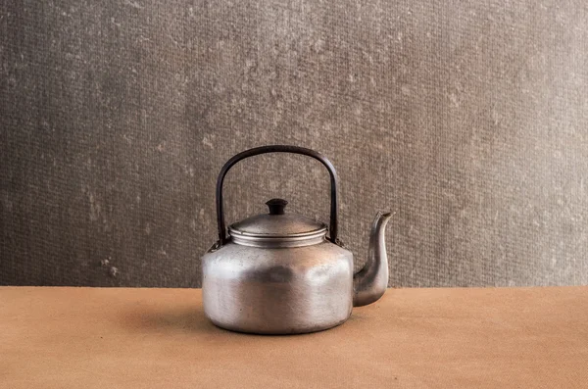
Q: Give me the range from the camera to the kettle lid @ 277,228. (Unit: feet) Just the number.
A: 4.8
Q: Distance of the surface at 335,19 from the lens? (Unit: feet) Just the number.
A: 6.3
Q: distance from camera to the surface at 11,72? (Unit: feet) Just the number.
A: 6.3
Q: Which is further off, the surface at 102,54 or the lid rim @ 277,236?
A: surface at 102,54
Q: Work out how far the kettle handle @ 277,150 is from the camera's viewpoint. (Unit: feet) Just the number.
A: 4.8
